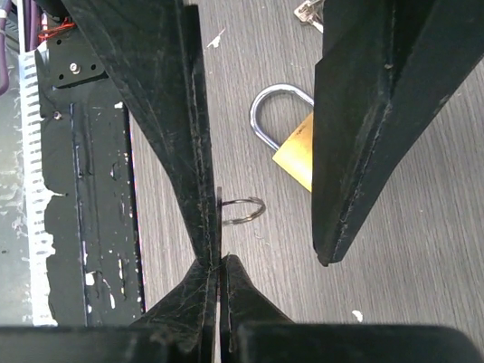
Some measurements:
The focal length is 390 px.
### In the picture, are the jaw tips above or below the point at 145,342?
above

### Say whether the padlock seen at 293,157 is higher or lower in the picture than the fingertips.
higher

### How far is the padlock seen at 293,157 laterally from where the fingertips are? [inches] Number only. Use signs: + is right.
+2

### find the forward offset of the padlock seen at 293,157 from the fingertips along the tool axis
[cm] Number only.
16

